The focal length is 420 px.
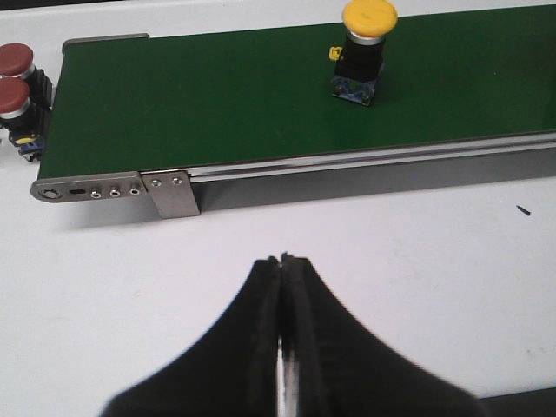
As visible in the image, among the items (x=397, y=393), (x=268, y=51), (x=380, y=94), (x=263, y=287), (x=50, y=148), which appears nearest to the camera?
(x=397, y=393)

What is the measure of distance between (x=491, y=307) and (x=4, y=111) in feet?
1.373

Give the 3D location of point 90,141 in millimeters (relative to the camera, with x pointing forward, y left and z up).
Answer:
(335, 147, 37)

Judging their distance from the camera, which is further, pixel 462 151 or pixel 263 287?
pixel 462 151

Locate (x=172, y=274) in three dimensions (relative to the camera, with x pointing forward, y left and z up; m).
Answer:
(0.351, 0.087, -0.070)

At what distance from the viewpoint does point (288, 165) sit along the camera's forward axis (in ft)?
1.087

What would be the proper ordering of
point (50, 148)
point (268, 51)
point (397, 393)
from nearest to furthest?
point (397, 393), point (50, 148), point (268, 51)

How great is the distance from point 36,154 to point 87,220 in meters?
0.085

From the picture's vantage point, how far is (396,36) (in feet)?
1.303

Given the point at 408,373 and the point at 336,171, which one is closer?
the point at 408,373

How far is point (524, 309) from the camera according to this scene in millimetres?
335

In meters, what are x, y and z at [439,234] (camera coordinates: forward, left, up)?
(0.369, -0.138, -0.039)

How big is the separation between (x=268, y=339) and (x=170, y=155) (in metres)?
0.266

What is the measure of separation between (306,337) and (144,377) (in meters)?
0.271

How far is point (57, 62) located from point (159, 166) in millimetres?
255

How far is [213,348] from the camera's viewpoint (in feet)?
0.242

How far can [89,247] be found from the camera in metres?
0.364

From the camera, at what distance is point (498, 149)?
1.134 feet

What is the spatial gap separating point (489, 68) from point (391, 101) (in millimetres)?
98

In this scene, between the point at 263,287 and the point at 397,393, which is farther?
the point at 263,287

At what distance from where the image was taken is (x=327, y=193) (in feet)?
1.286

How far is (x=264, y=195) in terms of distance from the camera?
39.1cm

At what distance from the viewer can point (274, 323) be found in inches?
3.54
